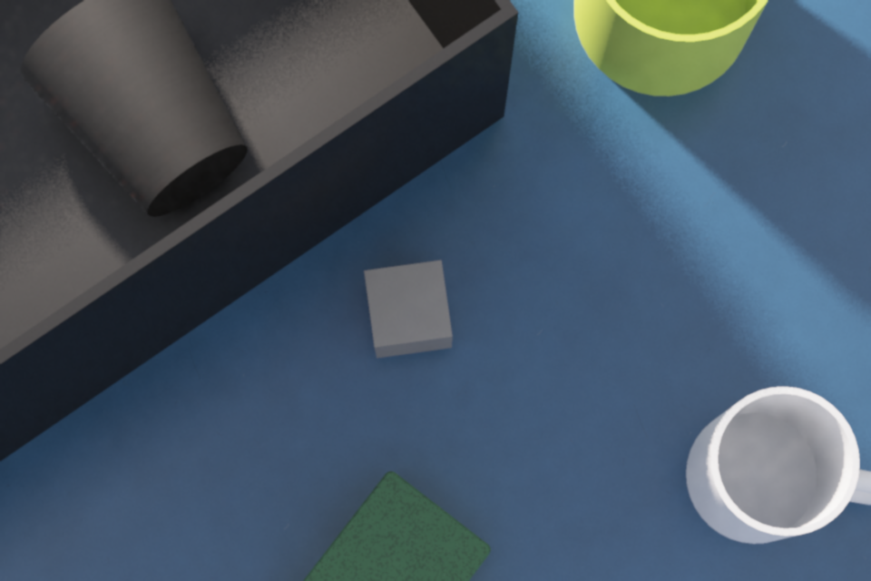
Question: Distance of pixel [386, 180] from the lens?
Answer: 94.1 cm

Question: Is pixel [95, 153] less than 50 cm from the camera?
Answer: no

Question: How far is the cube at [408, 309] from where the picture was taken?
Answer: 92.8 cm

Question: How far does the camera sit from pixel [565, 270]?
Answer: 97.0 cm

Question: Tell me the distance from the camera to pixel [151, 329].
Answer: 90.8 cm

Question: Give me the depth of pixel [283, 292].
Answer: 96.8 cm

Question: Give me the range from the camera to pixel [862, 50].
Answer: 99.0 cm

Question: Can you tell how far pixel [754, 568] is from the camera?
Answer: 94.4 cm

